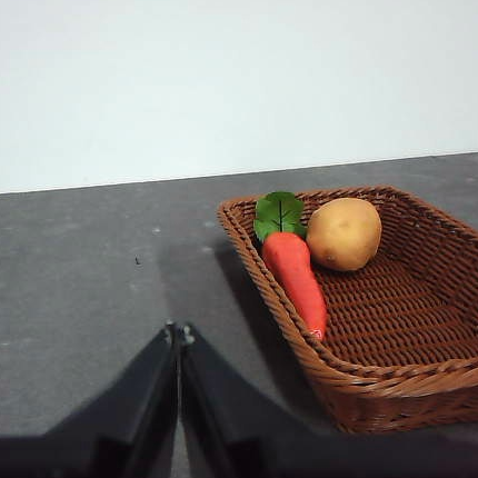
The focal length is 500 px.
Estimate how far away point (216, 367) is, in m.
0.10
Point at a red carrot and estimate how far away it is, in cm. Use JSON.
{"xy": [295, 282], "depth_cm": 39.3}
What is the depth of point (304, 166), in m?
0.82
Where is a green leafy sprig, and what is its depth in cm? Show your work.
Location: (280, 210)
Edges: (253, 219), (302, 213)
Apparent span = √((302 - 253)² + (219 - 213)²) = 49 px
True span ≈ 4.6 cm
Distance = focal length × true span / apparent span = 500 × 4.6 / 49 = 46.9 cm
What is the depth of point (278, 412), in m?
0.09
